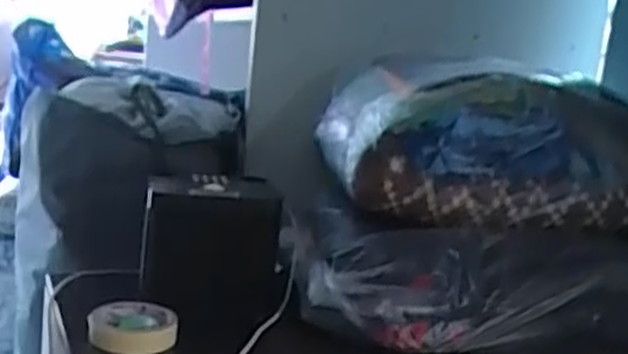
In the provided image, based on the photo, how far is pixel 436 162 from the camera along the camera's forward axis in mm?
889

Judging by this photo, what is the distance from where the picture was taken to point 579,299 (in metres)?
0.928

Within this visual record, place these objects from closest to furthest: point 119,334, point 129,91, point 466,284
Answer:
point 119,334 < point 466,284 < point 129,91

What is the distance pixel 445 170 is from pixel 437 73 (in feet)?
0.431

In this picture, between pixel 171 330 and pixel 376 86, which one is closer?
pixel 171 330

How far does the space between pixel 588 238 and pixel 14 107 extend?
1055 millimetres

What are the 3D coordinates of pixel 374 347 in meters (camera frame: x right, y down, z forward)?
(0.067, 0.190, 0.875)

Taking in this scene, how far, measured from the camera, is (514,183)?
36.83 inches

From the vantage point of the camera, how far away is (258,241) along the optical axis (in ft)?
3.254

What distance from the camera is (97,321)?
2.819 ft

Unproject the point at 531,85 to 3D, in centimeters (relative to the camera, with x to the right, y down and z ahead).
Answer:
(25.0, -10.5, 90.3)

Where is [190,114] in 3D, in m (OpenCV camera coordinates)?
(-0.171, -0.086, 1.099)

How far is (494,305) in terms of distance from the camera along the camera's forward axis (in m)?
0.905

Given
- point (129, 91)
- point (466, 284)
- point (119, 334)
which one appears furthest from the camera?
point (129, 91)

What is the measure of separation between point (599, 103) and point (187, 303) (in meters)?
0.579

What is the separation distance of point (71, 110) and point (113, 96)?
65 mm

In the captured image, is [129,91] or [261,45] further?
[129,91]

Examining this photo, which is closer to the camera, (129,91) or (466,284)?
(466,284)

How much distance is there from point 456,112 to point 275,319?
320mm

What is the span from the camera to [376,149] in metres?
0.897

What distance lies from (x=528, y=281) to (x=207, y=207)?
0.382m

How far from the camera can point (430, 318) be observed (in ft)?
2.915

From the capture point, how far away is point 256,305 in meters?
1.078
